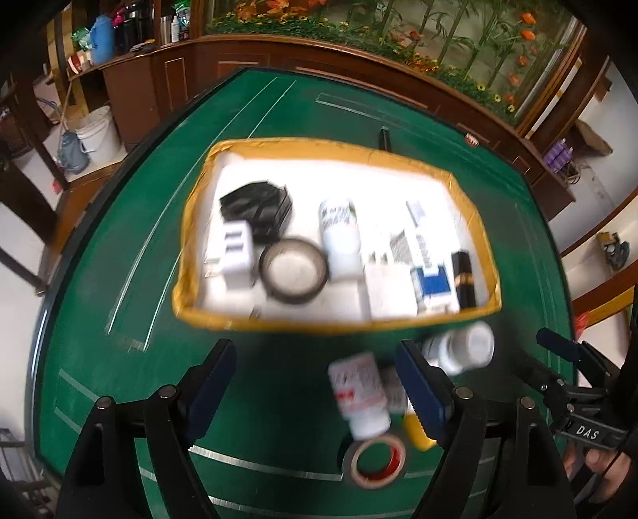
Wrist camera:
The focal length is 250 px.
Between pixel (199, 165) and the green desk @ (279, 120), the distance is 154 millimeters.
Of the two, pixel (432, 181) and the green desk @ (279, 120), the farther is the green desk @ (279, 120).
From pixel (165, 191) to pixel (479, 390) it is 419 millimeters.
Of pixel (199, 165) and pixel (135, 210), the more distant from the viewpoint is pixel (199, 165).
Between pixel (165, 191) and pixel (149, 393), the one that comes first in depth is pixel (149, 393).
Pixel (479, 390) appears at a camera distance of 202 millimeters.
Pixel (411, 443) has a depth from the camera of 168 millimeters.
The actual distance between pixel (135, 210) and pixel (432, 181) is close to 366 millimeters.
